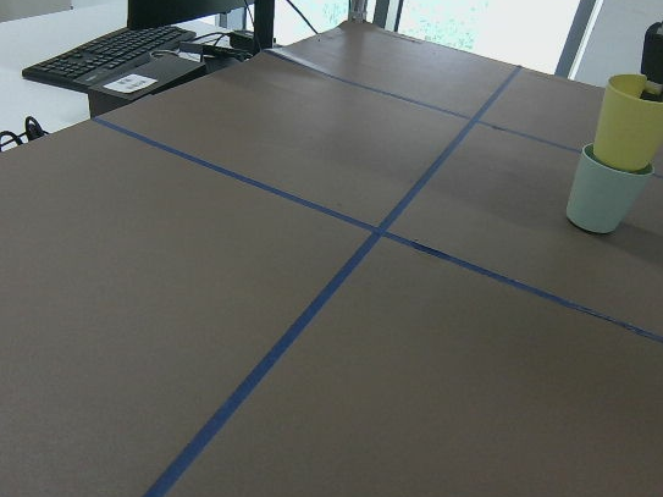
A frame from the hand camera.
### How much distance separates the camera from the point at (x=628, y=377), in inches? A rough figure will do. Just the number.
18

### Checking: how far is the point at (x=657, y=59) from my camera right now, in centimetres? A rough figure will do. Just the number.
55

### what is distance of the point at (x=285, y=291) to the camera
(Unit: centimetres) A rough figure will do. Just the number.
49

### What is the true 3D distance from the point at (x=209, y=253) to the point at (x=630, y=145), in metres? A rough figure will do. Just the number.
0.45

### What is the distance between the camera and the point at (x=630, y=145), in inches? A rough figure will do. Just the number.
23

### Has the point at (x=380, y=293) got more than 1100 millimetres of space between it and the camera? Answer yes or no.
No

